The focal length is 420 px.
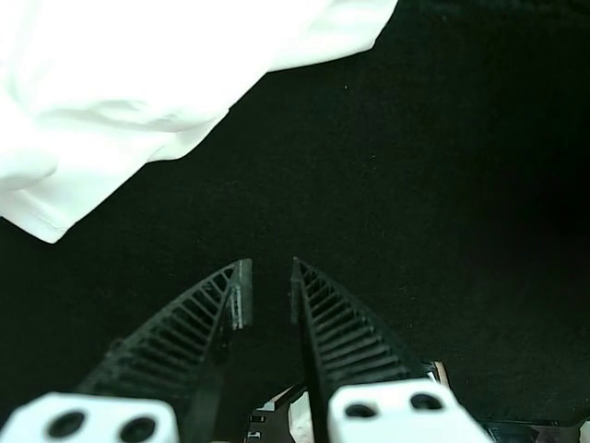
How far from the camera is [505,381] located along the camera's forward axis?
0.308m

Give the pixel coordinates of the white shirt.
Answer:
[139,83]

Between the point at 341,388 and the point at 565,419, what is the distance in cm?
35.1

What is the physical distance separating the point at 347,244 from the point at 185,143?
0.365 ft

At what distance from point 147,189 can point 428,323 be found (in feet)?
0.651

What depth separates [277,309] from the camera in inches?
10.52

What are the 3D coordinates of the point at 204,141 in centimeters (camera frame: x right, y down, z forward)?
(-4.2, -3.8, 21.6)

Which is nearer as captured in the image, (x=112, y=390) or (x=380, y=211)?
(x=112, y=390)

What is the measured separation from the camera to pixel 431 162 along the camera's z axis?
0.754 feet

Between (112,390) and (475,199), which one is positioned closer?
(112,390)

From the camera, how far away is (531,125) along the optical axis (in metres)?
0.222

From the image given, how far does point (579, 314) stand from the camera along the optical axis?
285 mm

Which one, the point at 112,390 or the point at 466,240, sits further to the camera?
the point at 466,240

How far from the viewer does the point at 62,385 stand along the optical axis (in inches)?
11.12

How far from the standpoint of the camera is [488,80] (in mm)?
211

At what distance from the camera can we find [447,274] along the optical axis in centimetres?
26.4

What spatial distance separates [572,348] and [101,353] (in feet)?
1.063

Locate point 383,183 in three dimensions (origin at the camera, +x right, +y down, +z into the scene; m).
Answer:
(0.055, -0.018, 0.233)
